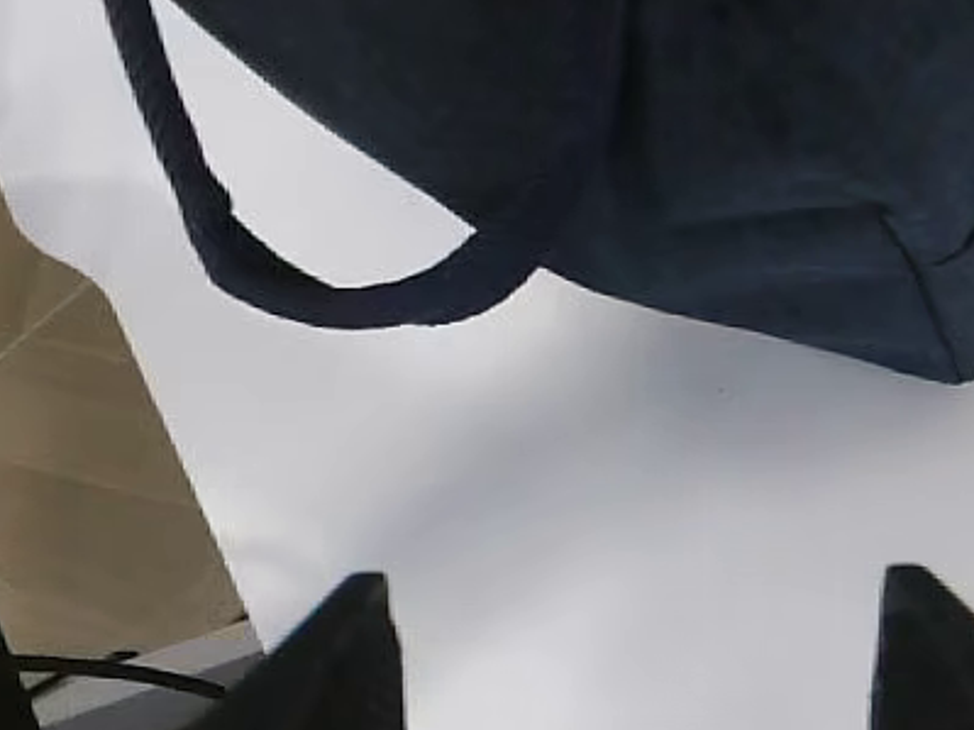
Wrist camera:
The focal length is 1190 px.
Should the gripper go up or down in the onboard camera view so it's aimed squarely at the bag at (772, 96)? Format: JSON -> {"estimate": "up"}
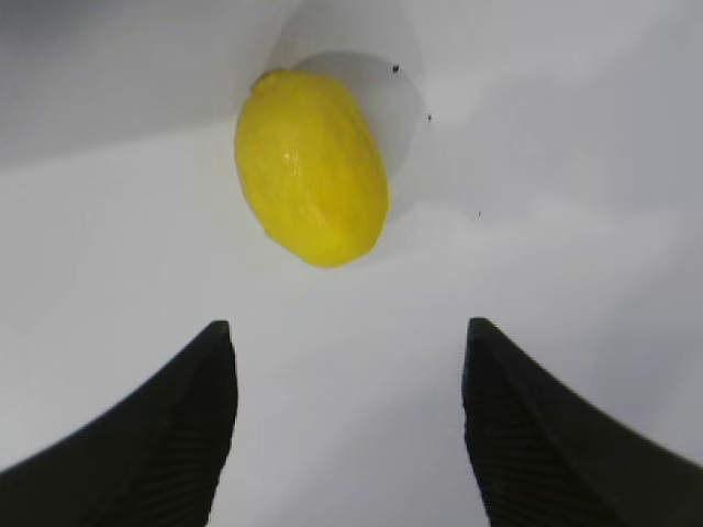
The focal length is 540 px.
Should the gripper go up or down in the onboard camera view so it's aimed squarely at the lemon? Format: JSON -> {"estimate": "up"}
